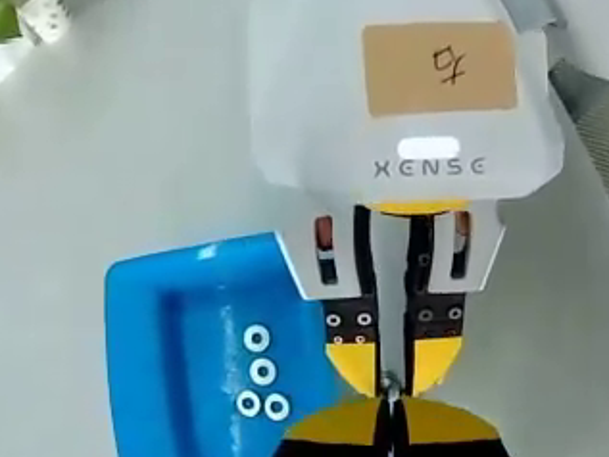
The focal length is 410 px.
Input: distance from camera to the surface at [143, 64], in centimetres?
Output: The camera is separated from the surface at [143, 64] by 35.9 centimetres.
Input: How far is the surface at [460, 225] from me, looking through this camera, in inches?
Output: The camera sees the surface at [460, 225] at a depth of 5.6 inches.
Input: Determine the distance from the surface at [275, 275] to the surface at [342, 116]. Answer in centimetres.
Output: The distance separating the surface at [275, 275] and the surface at [342, 116] is roughly 17.5 centimetres.
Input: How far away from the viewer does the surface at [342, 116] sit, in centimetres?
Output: The surface at [342, 116] sits 6.6 centimetres from the camera.
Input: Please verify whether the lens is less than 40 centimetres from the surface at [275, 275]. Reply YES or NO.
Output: YES
